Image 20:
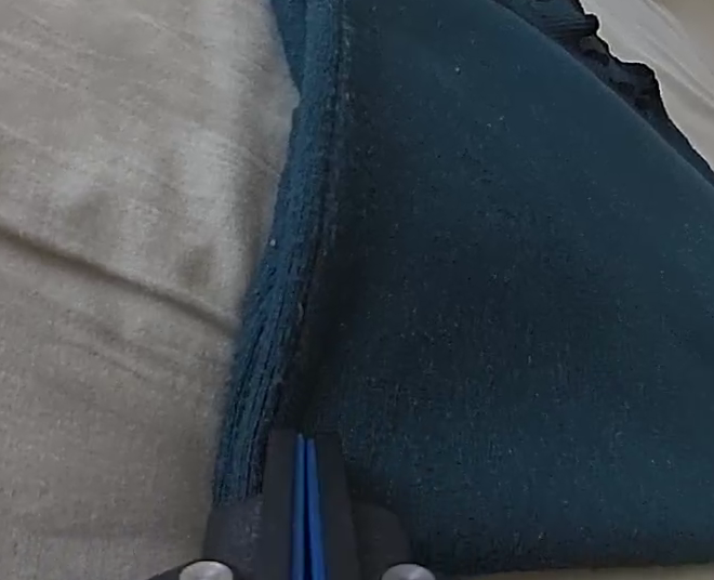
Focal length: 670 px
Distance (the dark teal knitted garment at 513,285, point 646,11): 0.57 meters
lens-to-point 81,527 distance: 0.10 meters
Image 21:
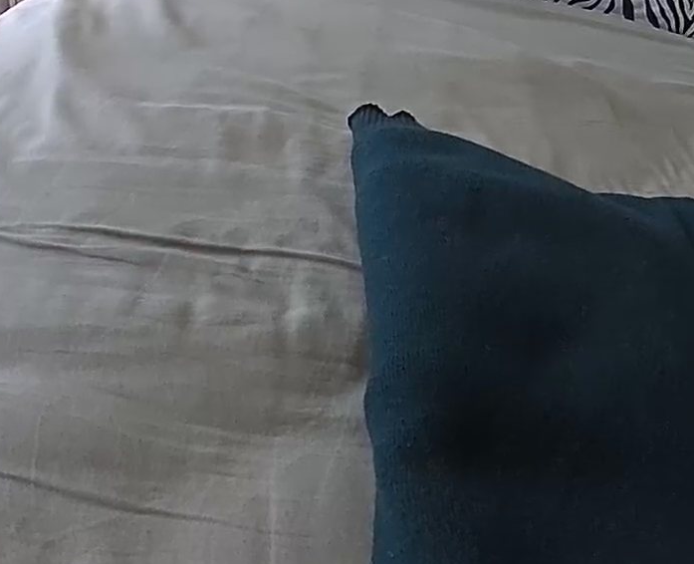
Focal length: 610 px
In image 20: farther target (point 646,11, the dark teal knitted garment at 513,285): Point 646,11
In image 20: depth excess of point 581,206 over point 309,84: 0.07 meters
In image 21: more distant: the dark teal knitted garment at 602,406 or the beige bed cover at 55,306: The beige bed cover
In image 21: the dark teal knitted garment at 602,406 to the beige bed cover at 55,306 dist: 0.23 meters
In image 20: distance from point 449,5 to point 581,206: 0.10 meters
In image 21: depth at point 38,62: 0.49 meters
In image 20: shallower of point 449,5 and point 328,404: Point 328,404
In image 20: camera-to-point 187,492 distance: 0.11 meters
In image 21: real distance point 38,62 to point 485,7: 0.50 meters
